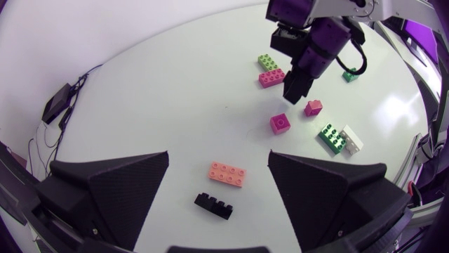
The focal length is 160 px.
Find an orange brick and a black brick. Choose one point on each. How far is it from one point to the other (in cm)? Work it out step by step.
Orange brick: pixel (226, 174), depth ≈ 26.3 cm
Black brick: pixel (214, 206), depth ≈ 22.8 cm
Offset in the image plane ≈ 4.9 cm
Depth offset = 26.3 − 22.8 = 3.5 cm
Distance = √(offset in the image plane² + depth offset²) = √(4.9² + 3.5²) = 6.0 cm
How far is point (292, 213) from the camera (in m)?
0.071
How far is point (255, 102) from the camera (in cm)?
35.1
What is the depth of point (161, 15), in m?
0.546
